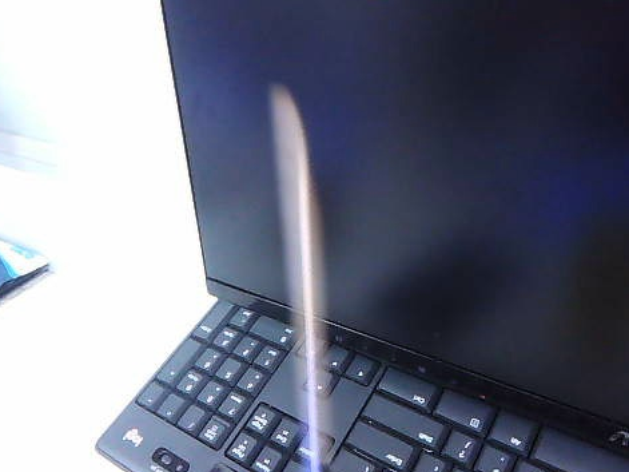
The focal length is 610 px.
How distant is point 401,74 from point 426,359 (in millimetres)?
163

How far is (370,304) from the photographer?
0.349m

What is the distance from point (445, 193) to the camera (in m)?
0.280

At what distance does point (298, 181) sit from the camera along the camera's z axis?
1.091 ft

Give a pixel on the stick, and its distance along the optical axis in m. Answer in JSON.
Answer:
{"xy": [305, 301], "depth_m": 0.384}

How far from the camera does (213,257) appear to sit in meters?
0.419

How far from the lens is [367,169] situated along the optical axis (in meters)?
0.300

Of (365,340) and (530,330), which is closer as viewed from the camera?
(530,330)

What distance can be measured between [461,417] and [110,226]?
0.416 meters

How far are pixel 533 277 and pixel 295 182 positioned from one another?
0.440ft

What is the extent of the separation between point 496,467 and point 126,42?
0.417 meters

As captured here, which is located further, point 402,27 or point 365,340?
point 365,340

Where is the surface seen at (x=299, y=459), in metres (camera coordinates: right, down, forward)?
(-0.009, 0.131, 0.360)

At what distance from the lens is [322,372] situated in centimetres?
39.9

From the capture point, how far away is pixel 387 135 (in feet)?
0.927

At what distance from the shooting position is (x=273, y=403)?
391 mm

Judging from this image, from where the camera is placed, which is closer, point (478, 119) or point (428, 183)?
point (478, 119)

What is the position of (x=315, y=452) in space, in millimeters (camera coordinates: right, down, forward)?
(1, 128, 360)
